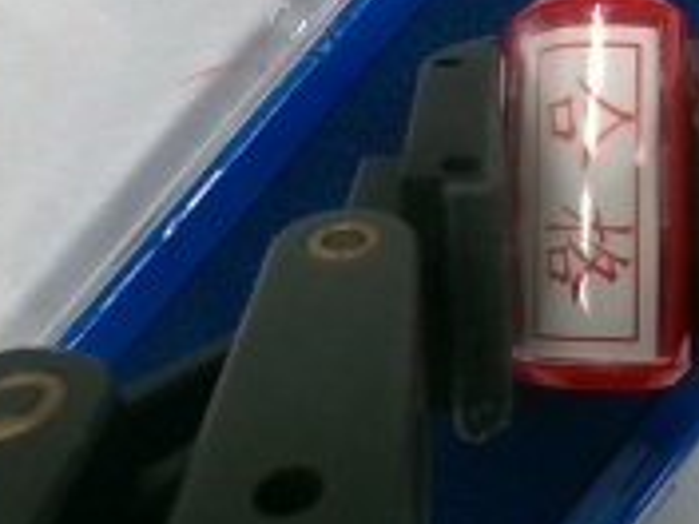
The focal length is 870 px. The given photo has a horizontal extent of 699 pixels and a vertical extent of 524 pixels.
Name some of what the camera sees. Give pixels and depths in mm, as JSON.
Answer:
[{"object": "red-ended stamp", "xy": [593, 200], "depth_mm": 97}]

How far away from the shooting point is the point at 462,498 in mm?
129

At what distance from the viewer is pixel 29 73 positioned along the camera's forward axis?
0.529 ft

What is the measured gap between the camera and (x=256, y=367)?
6.8 cm

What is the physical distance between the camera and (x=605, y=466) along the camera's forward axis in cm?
12.4

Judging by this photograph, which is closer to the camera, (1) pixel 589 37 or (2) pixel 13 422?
(2) pixel 13 422

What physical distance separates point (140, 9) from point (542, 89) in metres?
0.085

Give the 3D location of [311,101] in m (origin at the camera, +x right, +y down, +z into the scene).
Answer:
(-0.005, -0.025, 0.134)

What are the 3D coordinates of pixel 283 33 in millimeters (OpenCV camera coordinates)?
(-11, -40, 152)

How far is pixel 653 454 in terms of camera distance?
0.122 metres

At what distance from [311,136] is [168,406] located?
0.210 ft

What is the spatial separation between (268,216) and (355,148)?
0.017 m

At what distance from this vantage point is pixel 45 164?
0.160m

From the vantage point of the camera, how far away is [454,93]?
9.9 cm

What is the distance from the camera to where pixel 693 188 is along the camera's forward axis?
3.79 inches

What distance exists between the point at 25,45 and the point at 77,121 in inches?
0.66

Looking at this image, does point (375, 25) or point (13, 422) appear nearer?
point (13, 422)

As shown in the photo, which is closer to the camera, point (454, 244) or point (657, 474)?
point (454, 244)
